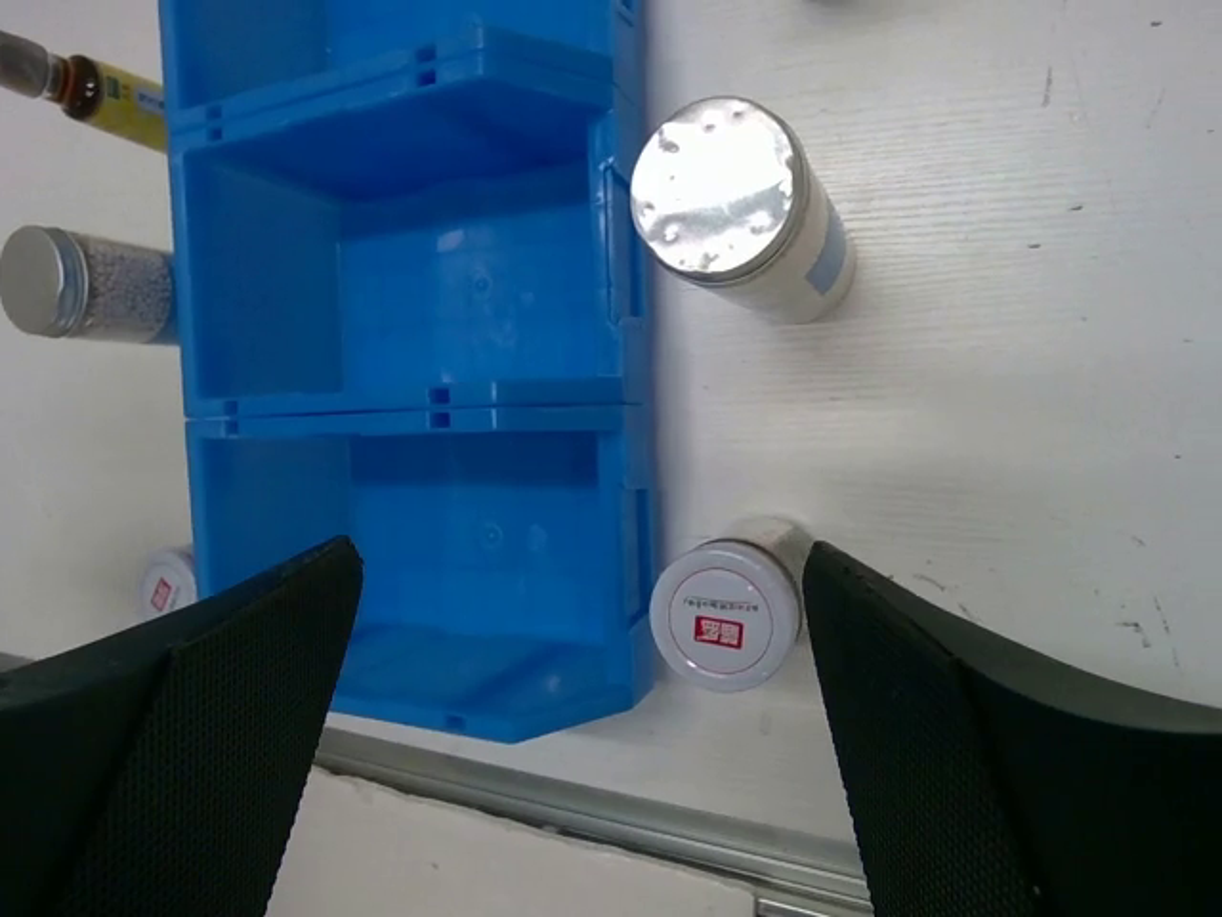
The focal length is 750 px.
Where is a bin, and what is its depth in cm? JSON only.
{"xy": [411, 344], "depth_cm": 47.5}
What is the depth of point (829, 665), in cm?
12.9
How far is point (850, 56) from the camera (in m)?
0.358
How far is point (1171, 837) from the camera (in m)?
0.056
